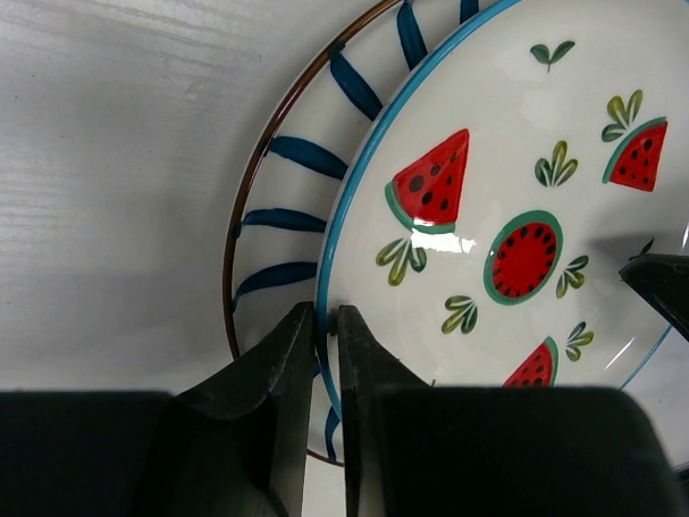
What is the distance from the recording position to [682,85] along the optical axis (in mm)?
177

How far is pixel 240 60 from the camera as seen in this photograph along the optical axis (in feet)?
0.402

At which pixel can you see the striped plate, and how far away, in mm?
(286, 188), 139 mm

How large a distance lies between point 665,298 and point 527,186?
7.1 cm

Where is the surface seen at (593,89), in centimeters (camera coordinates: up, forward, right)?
(6.2, 16.2, 9.1)

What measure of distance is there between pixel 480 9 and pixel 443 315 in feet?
0.352

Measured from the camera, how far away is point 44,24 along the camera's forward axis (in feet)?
0.331

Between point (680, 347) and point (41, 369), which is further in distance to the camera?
point (680, 347)

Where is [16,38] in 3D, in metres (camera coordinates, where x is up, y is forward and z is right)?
(0.050, 0.100, -0.074)

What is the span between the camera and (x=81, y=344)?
0.130 metres

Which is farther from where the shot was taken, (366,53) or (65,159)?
(366,53)

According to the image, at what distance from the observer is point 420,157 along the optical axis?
145 mm

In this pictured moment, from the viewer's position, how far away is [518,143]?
0.521ft

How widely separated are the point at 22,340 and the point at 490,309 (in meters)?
0.164

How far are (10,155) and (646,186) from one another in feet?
0.766

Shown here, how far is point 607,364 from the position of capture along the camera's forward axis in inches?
9.30

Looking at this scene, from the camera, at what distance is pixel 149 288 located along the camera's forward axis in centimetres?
13.3

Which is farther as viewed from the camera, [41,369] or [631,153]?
[631,153]
